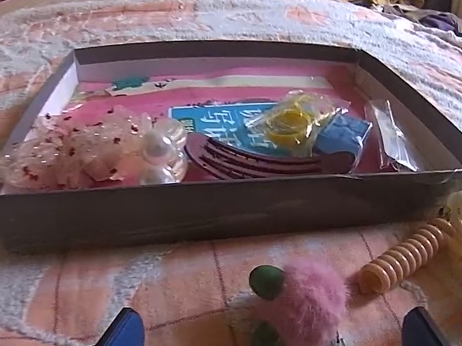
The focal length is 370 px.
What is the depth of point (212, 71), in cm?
34.1
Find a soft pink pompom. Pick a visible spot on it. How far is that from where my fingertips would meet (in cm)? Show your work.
Where the fingertips would meet: pixel (269, 314), depth ≈ 13.1 cm
Soft pink pompom: pixel (306, 313), depth ≈ 13.1 cm
Forward = object depth − fingertip depth = 13.1 − 13.1 = 0.0 cm
Right of the fingertips ≈ 1.3 cm
Down from the fingertips ≈ 0.0 cm
Distance = √(forward² + right² + down²) = √(0.0² + 1.3² + 0.0²) = 1.3 cm
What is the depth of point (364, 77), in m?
0.357
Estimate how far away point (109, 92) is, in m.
0.302
